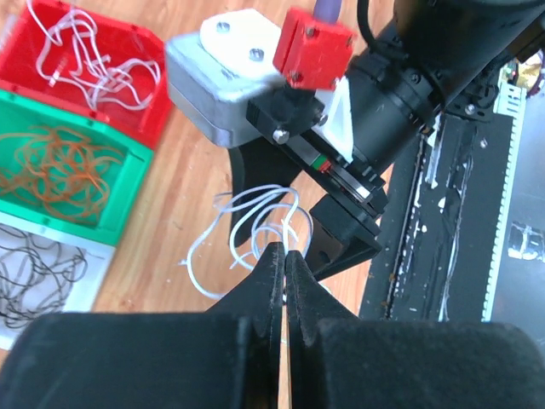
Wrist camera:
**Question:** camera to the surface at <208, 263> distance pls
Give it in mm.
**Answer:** 458 mm

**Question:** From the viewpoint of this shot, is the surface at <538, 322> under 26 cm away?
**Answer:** No

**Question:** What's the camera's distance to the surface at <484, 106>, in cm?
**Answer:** 50.0 cm

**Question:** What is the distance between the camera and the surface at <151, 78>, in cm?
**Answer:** 49.0 cm

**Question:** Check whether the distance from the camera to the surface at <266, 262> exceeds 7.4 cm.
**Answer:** Yes

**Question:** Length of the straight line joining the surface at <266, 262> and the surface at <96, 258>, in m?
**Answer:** 0.353 m

